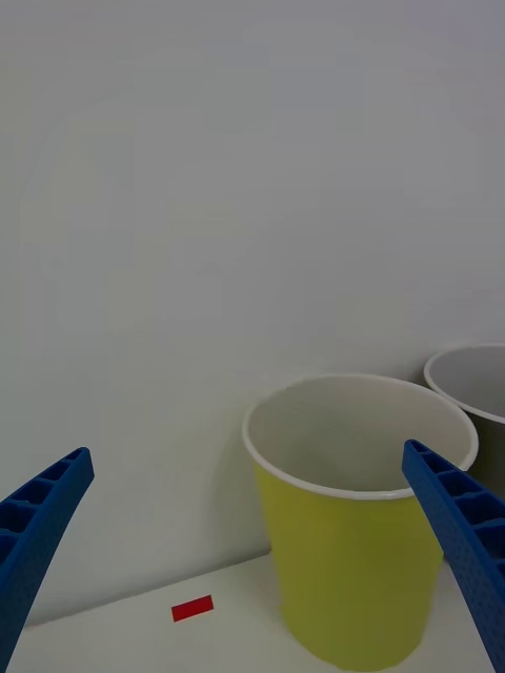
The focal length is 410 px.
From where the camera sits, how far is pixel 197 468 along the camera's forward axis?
1.544 feet

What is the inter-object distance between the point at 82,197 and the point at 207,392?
22.6cm

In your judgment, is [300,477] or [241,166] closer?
[241,166]

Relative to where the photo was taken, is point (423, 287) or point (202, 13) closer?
point (202, 13)

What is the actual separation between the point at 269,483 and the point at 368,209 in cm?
29.9

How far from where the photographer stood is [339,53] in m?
0.388

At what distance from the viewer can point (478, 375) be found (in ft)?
1.755

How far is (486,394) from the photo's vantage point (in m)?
0.539

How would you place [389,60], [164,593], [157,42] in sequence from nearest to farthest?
[157,42], [389,60], [164,593]

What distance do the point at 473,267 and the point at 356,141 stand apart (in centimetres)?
21.8

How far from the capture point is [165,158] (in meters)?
0.372

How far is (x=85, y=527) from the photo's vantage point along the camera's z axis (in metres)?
0.454

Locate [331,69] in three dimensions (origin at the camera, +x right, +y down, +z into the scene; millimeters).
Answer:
(77, -256, 390)

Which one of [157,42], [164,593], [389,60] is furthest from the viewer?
[164,593]

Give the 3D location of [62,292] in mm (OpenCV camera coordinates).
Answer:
(-173, -42, 378)

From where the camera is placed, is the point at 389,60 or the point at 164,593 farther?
the point at 164,593

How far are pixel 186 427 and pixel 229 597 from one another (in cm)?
21.1

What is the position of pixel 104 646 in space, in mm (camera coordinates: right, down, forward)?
(-156, 328, 436)

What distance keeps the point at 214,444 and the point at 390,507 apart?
223 mm

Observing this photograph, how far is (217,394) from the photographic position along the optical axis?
1.478 feet

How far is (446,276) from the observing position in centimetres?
49.5

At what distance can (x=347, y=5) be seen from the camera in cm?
37.7

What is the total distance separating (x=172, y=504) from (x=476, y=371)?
41.5 centimetres
